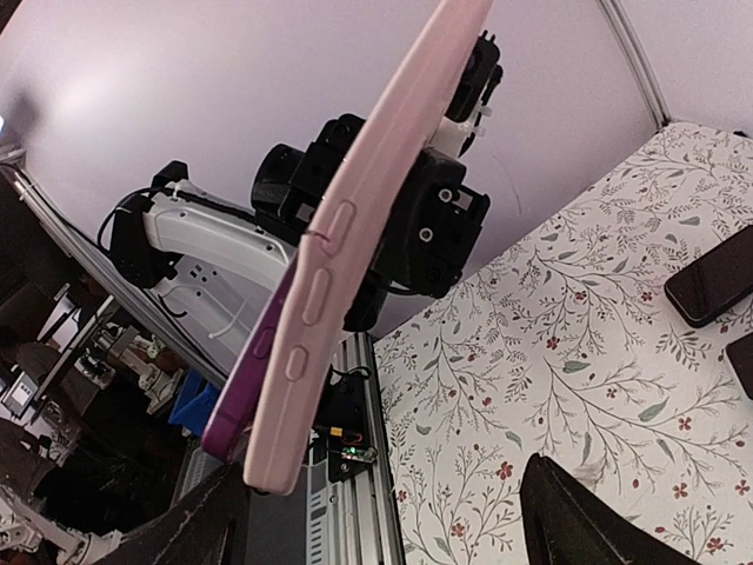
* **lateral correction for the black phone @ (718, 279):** Right.
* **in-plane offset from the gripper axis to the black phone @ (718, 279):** Right by 355 mm, down by 46 mm.
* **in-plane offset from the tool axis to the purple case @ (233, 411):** Left by 32 mm, up by 30 mm.
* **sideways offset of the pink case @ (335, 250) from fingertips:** Left by 10 mm.
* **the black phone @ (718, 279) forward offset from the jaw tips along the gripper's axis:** 222 mm.
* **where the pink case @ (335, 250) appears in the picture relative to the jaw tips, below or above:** Above.
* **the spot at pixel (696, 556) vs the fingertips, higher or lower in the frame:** Lower.
